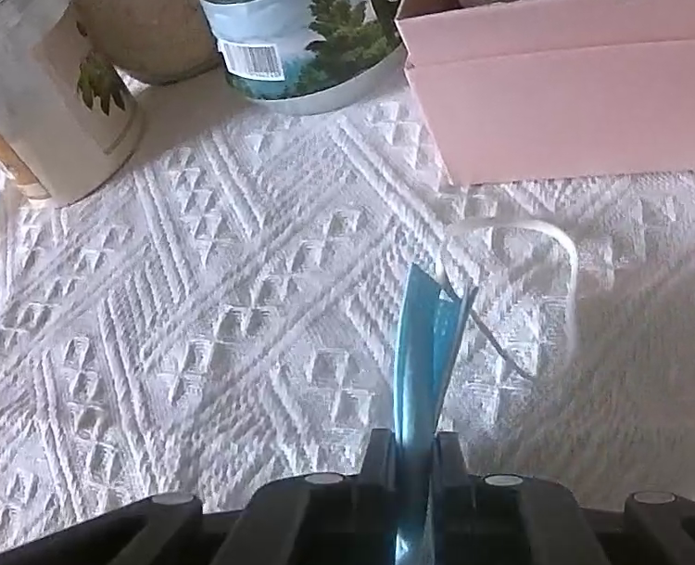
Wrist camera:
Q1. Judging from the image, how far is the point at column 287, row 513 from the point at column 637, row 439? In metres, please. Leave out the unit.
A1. 0.109

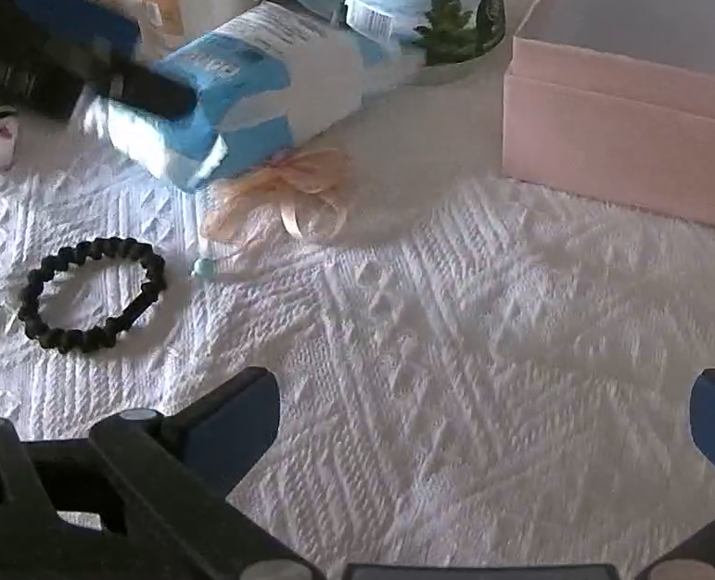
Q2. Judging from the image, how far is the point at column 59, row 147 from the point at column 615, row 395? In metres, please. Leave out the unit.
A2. 0.271

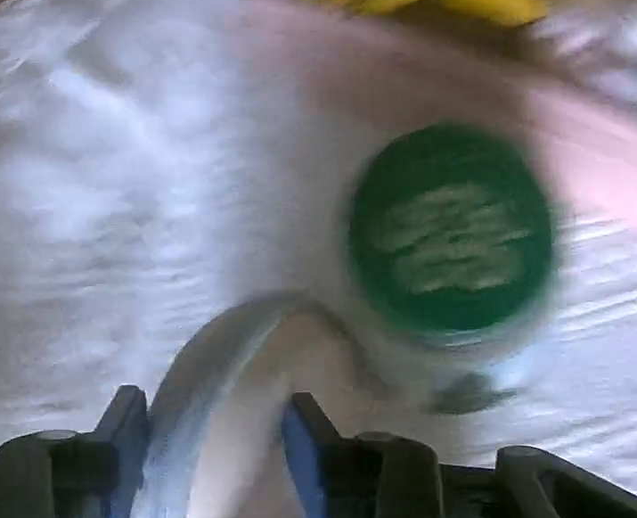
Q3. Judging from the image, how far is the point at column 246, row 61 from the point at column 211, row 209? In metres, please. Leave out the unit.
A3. 0.072

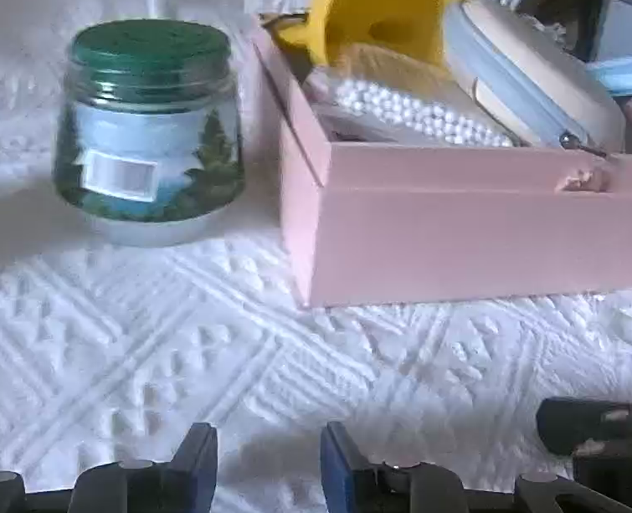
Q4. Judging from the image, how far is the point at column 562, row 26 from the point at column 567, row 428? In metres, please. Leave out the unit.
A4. 0.375

